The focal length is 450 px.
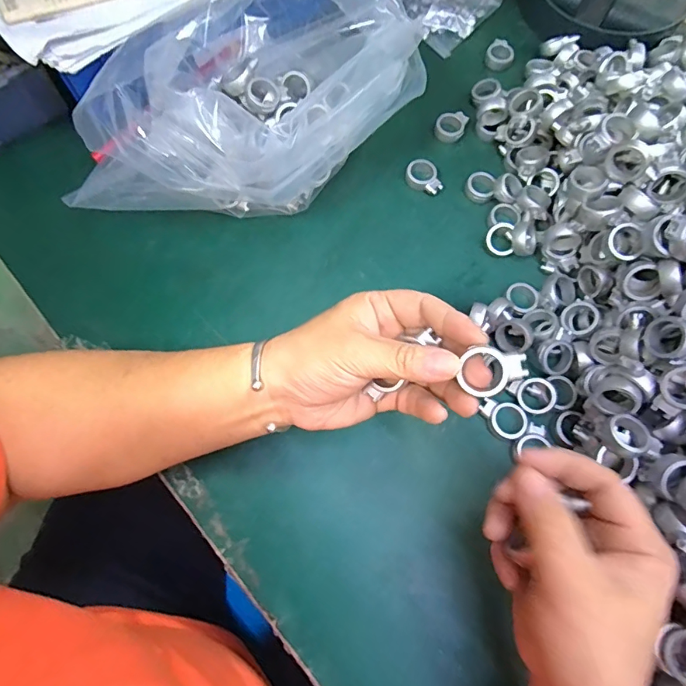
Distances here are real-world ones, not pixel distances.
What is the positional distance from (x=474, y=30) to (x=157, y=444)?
480 millimetres

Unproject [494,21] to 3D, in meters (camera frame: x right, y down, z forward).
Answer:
(0.152, -0.321, 0.452)

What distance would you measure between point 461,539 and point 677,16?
1.738 feet

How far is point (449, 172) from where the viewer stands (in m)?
0.40

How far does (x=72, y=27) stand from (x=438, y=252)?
0.31 metres

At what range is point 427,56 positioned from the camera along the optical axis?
438 millimetres

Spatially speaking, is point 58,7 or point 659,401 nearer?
point 659,401

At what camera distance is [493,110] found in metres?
0.40

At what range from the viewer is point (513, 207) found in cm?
37.9

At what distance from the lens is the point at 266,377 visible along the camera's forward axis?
253 mm

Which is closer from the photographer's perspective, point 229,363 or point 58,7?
point 229,363

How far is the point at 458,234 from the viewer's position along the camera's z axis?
1.246 ft

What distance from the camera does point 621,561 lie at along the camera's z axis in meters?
0.20

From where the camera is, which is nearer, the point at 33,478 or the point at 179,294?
the point at 33,478

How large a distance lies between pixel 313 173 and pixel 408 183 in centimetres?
8.4

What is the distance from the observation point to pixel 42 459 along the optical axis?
253 millimetres

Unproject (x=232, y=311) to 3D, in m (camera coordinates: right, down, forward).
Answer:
(-0.085, -0.024, 0.348)

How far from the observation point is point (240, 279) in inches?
14.18

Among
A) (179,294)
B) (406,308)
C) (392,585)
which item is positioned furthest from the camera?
(179,294)

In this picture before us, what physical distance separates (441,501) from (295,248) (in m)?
0.22

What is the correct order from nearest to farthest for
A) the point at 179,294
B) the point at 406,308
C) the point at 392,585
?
the point at 406,308 < the point at 392,585 < the point at 179,294

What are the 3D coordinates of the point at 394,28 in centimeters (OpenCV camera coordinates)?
(3.6, -21.7, 31.1)

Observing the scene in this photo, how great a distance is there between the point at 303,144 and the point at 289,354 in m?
0.19
